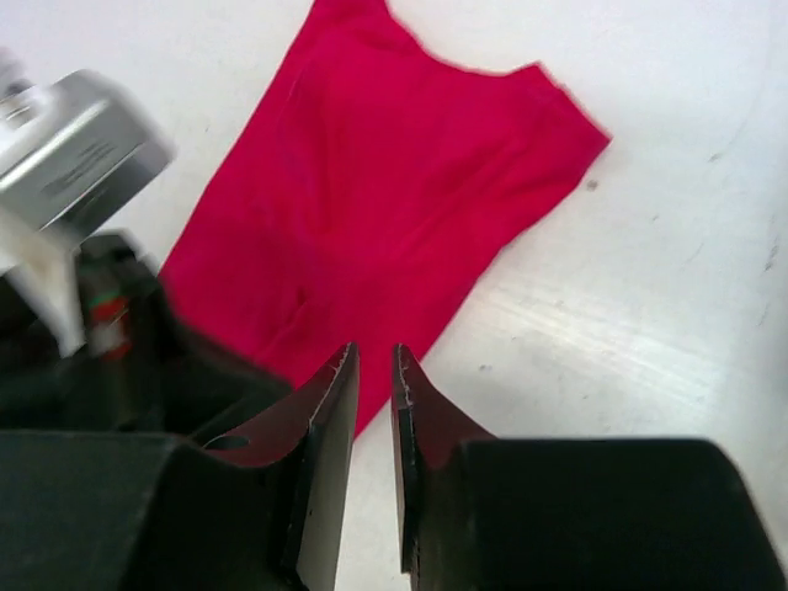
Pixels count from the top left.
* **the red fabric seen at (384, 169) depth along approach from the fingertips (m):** 0.212
